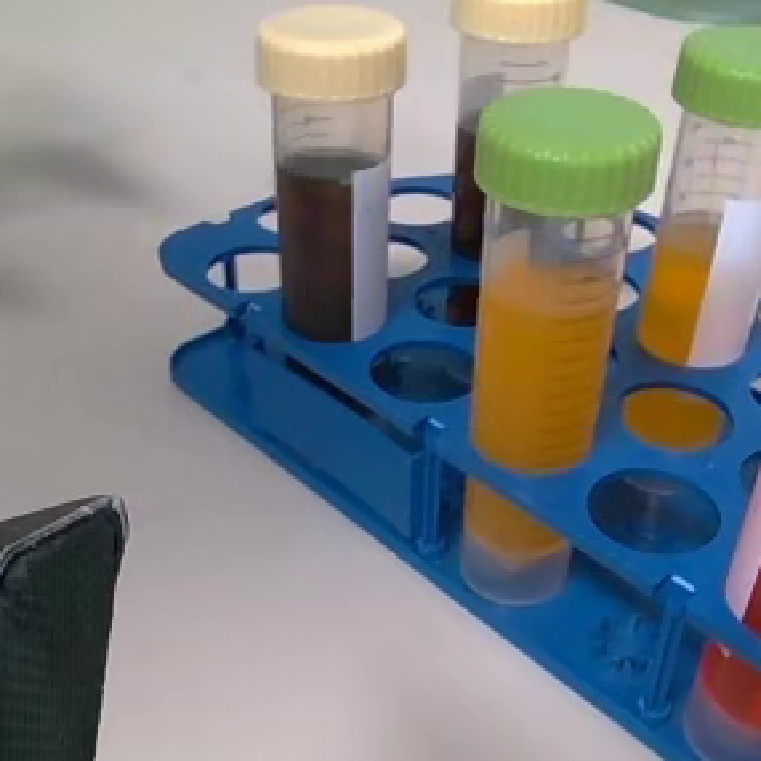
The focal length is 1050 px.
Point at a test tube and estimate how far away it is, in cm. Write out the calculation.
Location: (331, 59)
Endpoints: (332, 6), (332, 341)
Apparent size = 341 - 6 = 335 px
True size ≈ 7.8 cm
Distance from the camera = focal length * true size / apparent size = 1050 * 7.8 / 335 = 24.4 cm
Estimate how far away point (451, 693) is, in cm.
23.9
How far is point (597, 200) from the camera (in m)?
0.188
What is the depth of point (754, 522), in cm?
18.9
